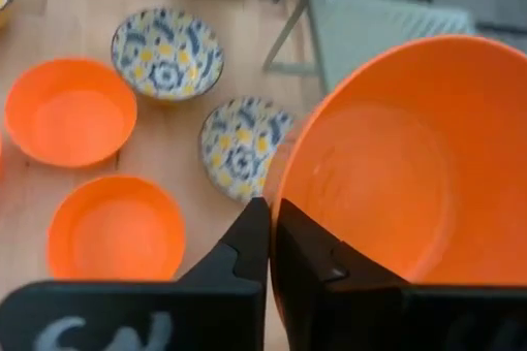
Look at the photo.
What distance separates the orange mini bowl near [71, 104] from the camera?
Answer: It's 14.4 inches away.
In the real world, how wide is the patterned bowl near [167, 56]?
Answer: Just about 4.9 inches.
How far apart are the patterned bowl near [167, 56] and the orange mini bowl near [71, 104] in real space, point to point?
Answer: ~5.1 inches
